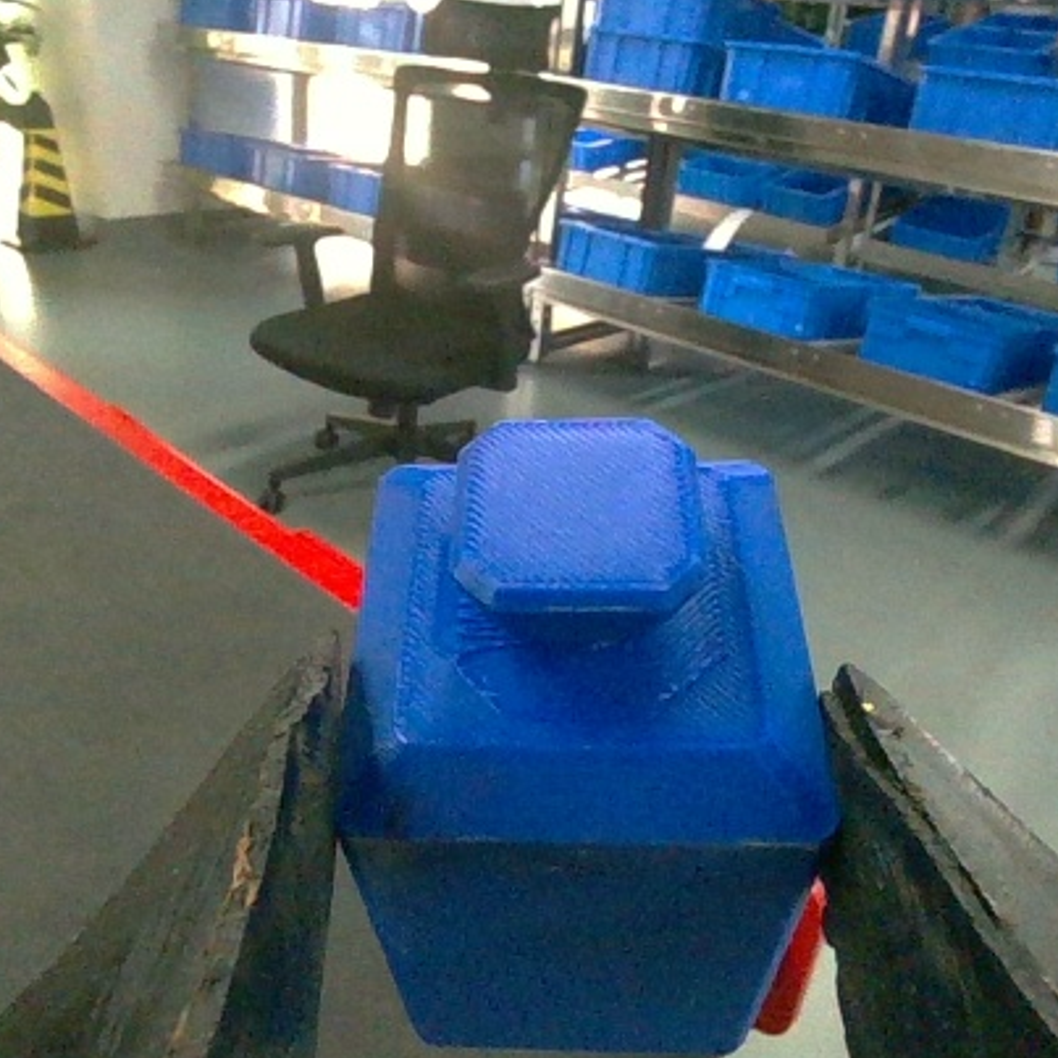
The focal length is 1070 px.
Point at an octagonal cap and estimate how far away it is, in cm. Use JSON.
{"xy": [576, 510], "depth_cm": 8.7}
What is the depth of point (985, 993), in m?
0.066
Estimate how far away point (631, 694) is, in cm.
8.7
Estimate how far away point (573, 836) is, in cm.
8.6
